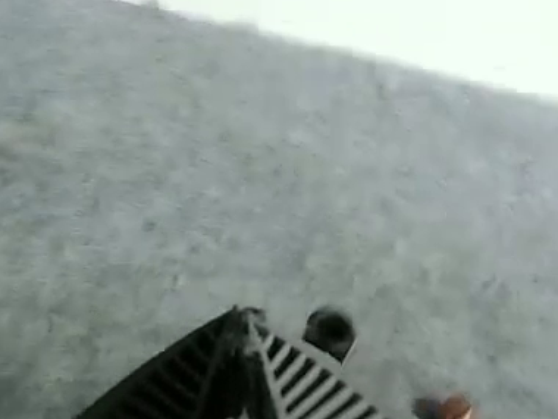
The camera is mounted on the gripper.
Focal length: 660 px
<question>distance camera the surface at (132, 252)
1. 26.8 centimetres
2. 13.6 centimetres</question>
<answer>1</answer>
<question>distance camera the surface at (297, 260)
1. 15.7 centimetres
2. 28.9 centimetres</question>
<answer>2</answer>
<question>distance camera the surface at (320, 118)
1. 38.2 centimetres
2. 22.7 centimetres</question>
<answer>1</answer>
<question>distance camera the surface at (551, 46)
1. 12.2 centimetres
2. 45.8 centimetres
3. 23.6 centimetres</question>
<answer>2</answer>
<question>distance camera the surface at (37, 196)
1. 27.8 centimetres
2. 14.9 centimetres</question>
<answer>1</answer>
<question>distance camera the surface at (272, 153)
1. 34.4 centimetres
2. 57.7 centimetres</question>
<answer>1</answer>
